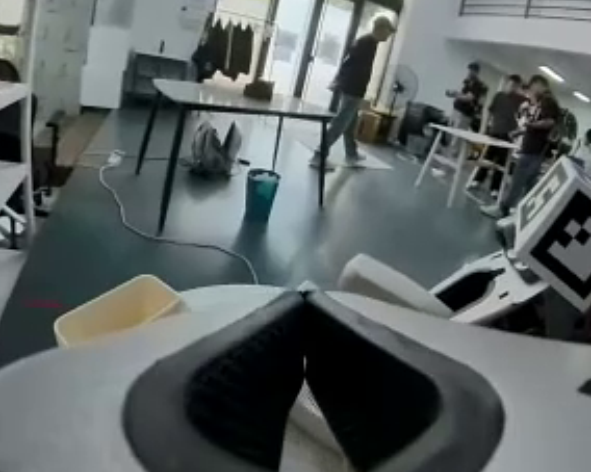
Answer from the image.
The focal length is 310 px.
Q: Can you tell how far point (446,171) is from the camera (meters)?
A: 4.208 meters
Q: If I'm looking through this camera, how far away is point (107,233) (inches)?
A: 60.4 inches
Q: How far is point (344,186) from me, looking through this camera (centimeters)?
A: 293.1 centimeters
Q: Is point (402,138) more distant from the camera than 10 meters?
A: No
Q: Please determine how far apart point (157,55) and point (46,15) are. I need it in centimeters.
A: 149.5 centimeters
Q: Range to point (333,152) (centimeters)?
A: 388.9 centimeters
